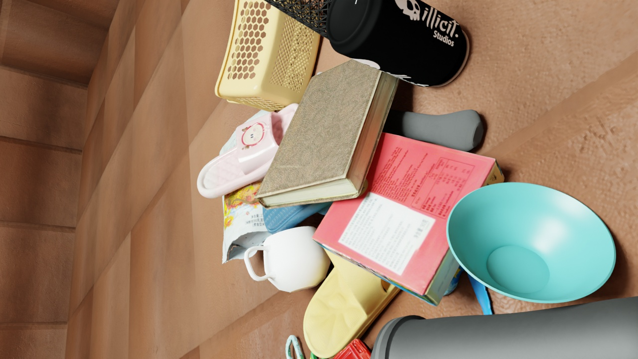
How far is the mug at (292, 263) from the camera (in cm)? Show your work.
Edges: (243, 259), (330, 259)
Physical size: about 11.5 cm
Size in pixels = 330 - 243 = 87 px
Focal length: about 460 px
Depth = focal length * physical size / size in pixels = 460 * 11.5 / 87 = 60.8 cm
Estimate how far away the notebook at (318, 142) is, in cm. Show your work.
Edges: (353, 59), (283, 206)
Physical size: about 19.8 cm
Size in pixels = sqrt((353 - 283)^2 + (206 - 59)^2) = 163 px
Depth = focal length * physical size / size in pixels = 460 * 19.8 / 163 = 55.9 cm
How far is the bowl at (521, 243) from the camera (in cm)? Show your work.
Edges: (447, 242), (614, 242)
Physical size: about 13.6 cm
Size in pixels = 614 - 447 = 167 px
Depth = focal length * physical size / size in pixels = 460 * 13.6 / 167 = 37.5 cm
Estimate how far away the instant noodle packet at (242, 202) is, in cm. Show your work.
Edges: (235, 132), (237, 259)
Physical size: about 21.5 cm
Size in pixels = sqrt((237 - 235)^2 + (259 - 132)^2) = 127 px
Depth = focal length * physical size / size in pixels = 460 * 21.5 / 127 = 77.9 cm
